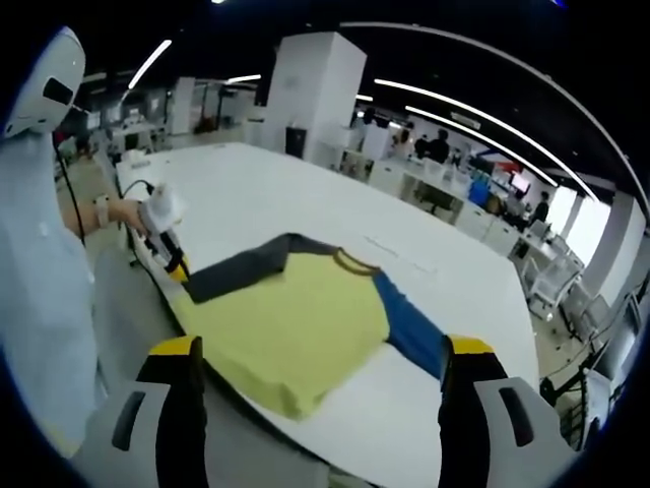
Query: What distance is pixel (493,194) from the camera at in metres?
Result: 1.80
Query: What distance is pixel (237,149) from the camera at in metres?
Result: 1.49
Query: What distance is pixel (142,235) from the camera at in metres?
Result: 0.29
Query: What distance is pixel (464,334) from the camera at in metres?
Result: 0.41
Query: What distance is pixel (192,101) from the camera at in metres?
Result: 4.29
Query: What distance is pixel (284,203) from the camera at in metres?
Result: 0.79
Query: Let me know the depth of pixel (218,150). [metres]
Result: 1.39
